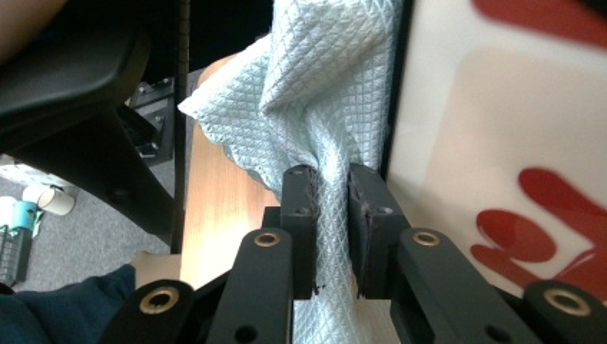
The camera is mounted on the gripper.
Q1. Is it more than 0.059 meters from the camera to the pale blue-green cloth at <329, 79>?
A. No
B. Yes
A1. B

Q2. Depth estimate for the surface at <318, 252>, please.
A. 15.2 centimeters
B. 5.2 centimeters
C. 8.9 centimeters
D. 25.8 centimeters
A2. C

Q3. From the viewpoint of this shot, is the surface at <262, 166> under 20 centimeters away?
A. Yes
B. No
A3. A

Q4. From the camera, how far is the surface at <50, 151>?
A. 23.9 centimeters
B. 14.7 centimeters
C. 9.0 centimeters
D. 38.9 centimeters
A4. A

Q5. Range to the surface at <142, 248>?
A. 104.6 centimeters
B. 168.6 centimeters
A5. A

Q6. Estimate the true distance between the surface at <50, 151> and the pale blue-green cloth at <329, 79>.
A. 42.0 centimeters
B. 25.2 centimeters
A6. B

